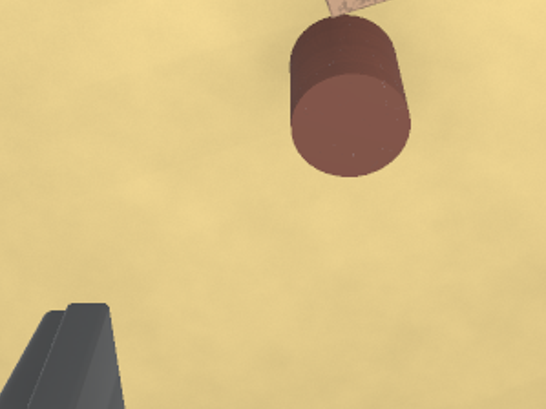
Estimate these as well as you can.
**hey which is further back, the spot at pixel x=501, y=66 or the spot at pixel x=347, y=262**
The spot at pixel x=347, y=262 is the more distant one.

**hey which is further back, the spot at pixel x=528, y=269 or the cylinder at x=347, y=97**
The spot at pixel x=528, y=269 is the more distant one.

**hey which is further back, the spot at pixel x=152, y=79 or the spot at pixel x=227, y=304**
The spot at pixel x=227, y=304 is the more distant one.

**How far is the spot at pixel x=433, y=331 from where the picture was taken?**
43.8 centimetres.

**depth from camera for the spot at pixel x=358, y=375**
Looks like 45.5 centimetres.

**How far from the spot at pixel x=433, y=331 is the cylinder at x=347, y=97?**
~16.4 centimetres

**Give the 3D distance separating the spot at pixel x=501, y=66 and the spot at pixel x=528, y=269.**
I get 10.3 centimetres.

